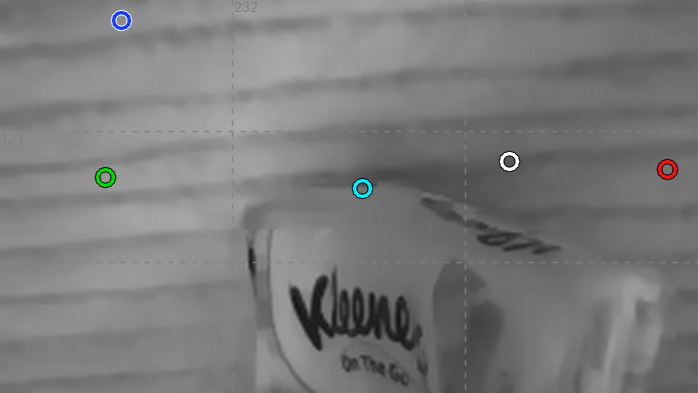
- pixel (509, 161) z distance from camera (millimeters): 169
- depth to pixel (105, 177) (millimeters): 174
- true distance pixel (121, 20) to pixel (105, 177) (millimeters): 29
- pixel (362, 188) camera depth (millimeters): 164
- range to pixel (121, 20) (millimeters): 172
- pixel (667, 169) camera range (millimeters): 168
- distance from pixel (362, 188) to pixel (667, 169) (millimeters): 61
